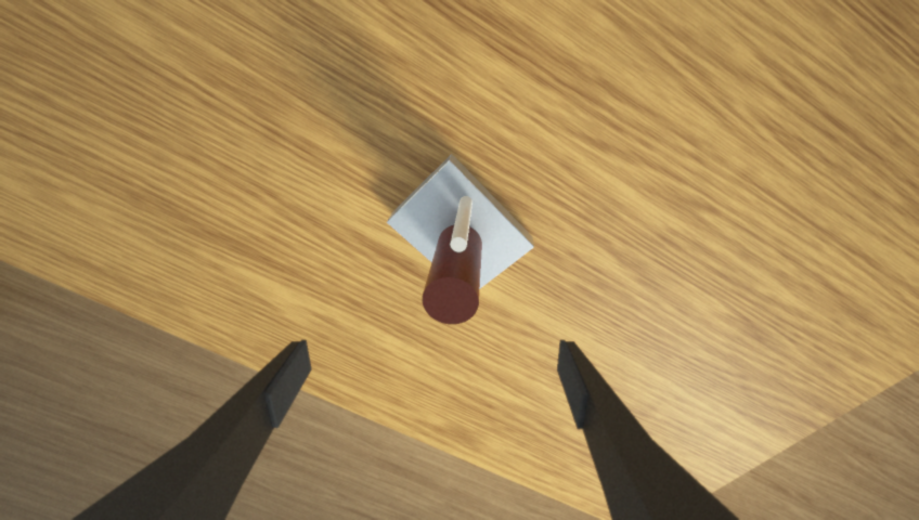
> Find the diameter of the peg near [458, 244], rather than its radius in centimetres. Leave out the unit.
0.7
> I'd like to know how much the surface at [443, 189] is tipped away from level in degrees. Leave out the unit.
0
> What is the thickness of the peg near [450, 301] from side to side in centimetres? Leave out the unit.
2.7
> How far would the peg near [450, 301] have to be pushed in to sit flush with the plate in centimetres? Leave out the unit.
6.0
